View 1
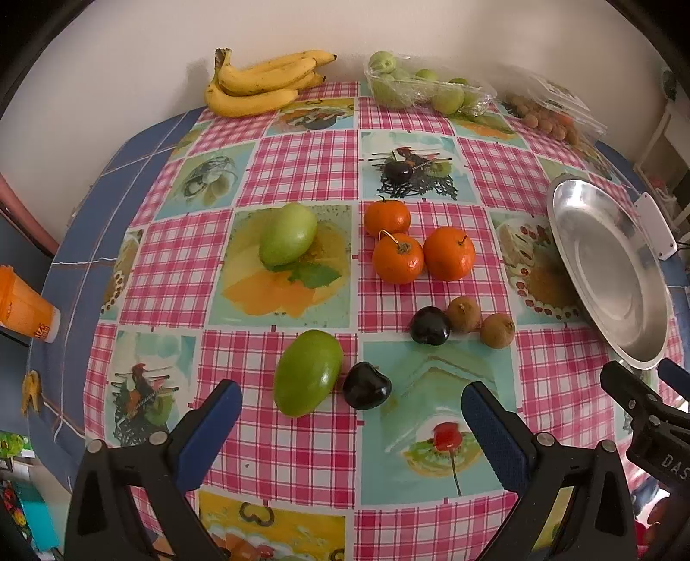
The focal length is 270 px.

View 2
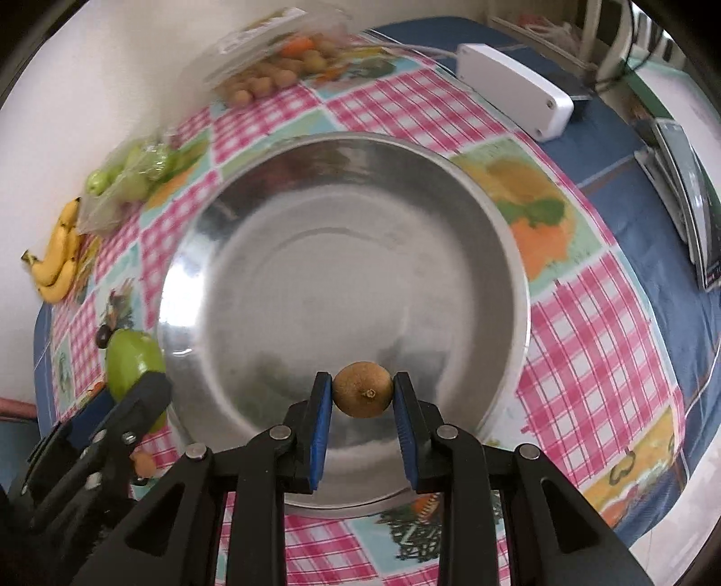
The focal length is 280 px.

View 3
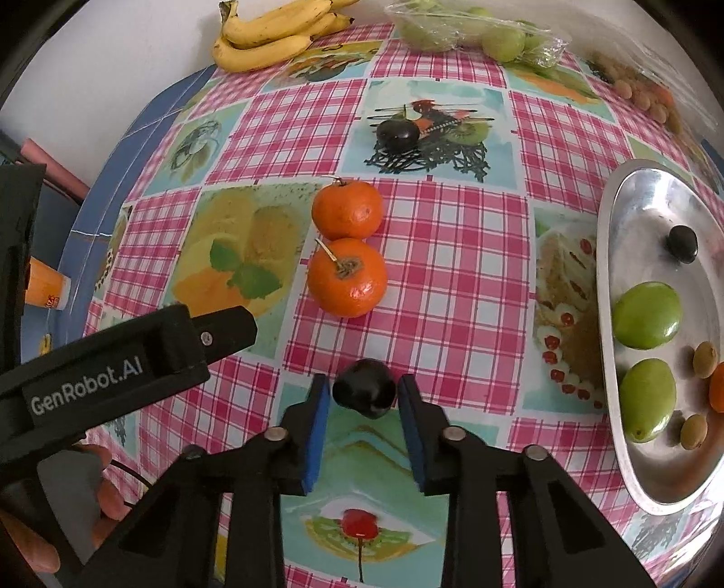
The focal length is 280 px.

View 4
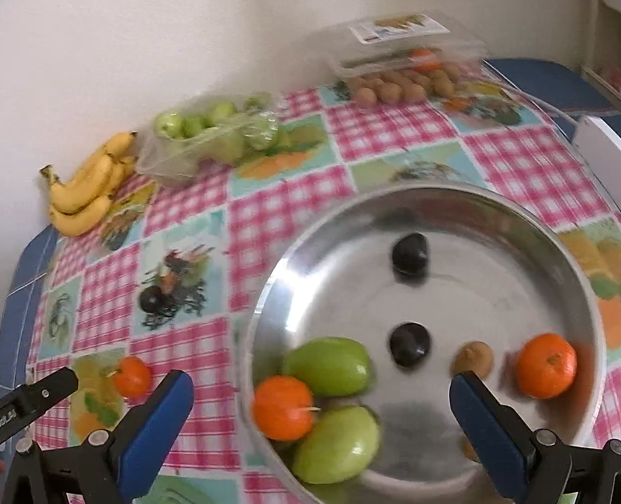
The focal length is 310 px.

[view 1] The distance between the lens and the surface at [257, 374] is 17.3 cm.
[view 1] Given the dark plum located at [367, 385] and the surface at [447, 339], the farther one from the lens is the surface at [447, 339].
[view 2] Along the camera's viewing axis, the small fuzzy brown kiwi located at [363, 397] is 10.6 cm out.
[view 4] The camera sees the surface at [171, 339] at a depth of 23.9 cm.
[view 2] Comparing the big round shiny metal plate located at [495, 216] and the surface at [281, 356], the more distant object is the surface at [281, 356].
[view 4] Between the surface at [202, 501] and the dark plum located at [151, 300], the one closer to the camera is the surface at [202, 501].
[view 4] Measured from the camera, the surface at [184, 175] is 32.6 cm away.
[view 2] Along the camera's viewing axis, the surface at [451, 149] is 17.4 cm out.
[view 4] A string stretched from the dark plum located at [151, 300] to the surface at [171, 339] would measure 4.2 cm.
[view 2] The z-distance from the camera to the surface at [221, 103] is 26.9 cm.
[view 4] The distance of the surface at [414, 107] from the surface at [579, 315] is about 27.9 cm.
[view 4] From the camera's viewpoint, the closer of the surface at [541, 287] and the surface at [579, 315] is the surface at [579, 315].
